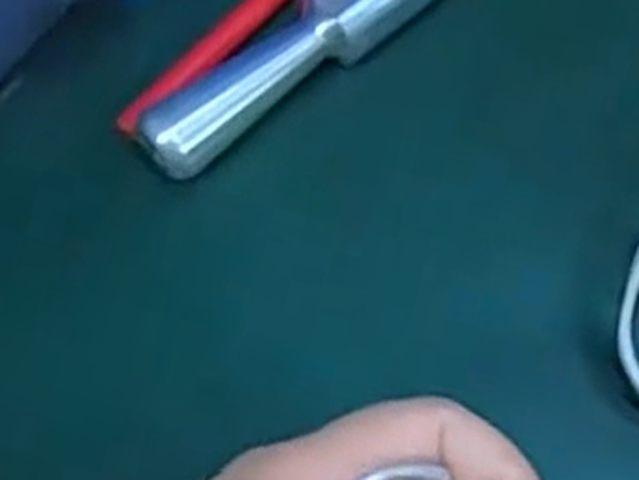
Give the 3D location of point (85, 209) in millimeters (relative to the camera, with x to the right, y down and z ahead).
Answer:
(-64, -8, 350)

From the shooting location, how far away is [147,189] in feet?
1.153

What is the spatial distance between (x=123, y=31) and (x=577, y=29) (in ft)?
0.436

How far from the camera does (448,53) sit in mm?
368

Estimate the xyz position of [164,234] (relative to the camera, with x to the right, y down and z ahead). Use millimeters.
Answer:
(-42, -2, 349)

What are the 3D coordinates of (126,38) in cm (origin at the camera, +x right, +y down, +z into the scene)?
(-5.5, -5.8, 36.9)

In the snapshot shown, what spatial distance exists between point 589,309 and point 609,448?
39 millimetres

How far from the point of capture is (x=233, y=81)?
34.9cm

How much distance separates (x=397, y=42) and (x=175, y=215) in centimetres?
8.3

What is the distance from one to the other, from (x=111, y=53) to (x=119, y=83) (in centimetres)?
1.0

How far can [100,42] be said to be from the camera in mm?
370

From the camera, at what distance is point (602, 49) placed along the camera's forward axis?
0.364 metres

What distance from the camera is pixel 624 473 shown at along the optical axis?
316 millimetres

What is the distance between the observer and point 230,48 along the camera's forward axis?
0.360m

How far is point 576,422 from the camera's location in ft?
1.059

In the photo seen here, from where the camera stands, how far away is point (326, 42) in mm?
353
